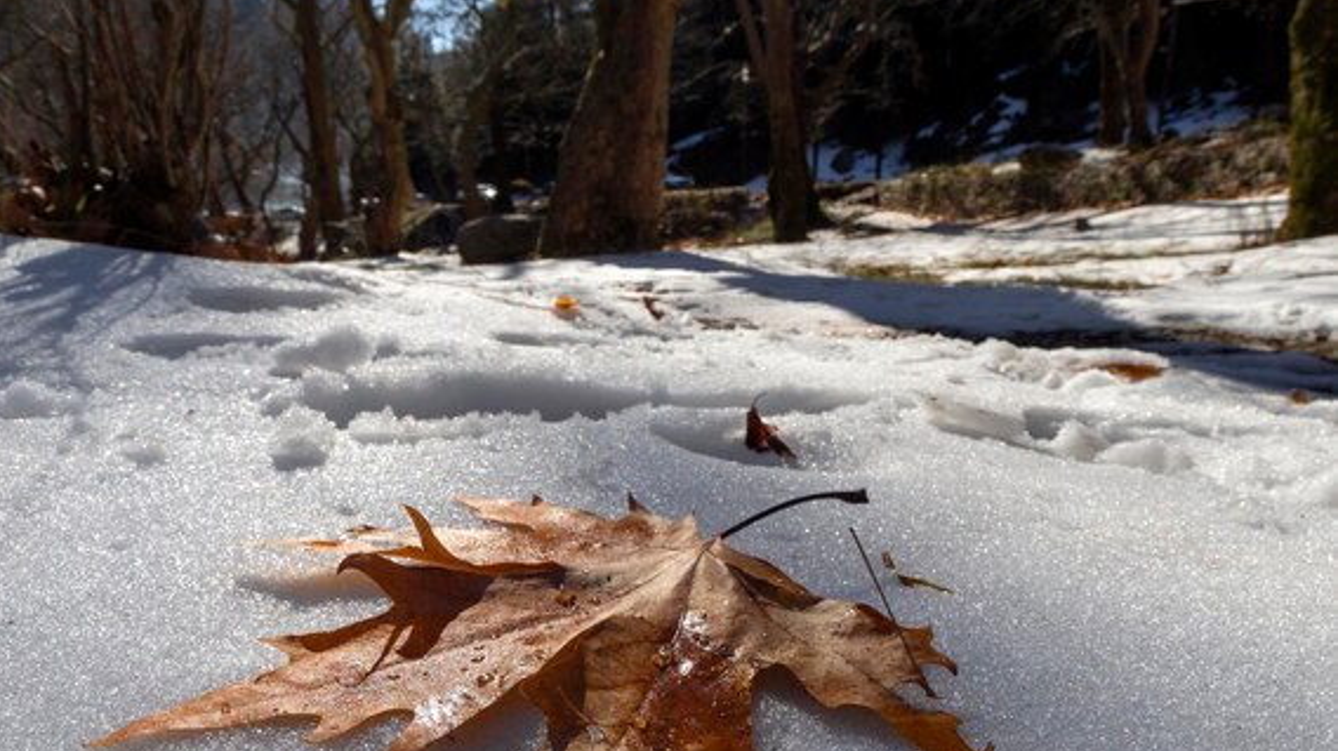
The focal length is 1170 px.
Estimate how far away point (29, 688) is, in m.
0.224
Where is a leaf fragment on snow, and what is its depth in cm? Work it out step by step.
Pixel: (583, 655)
Edge pixels: (102, 740), (950, 662)
Span in pixels = sqrt((950 - 102)^2 + (740 - 662)^2) = 852 px
Physical span: about 17.0 cm
Depth = focal length * physical span / span in pixels = 1170 * 17.0 / 852 = 23.3 cm
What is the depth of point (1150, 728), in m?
0.223
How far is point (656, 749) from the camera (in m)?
0.205
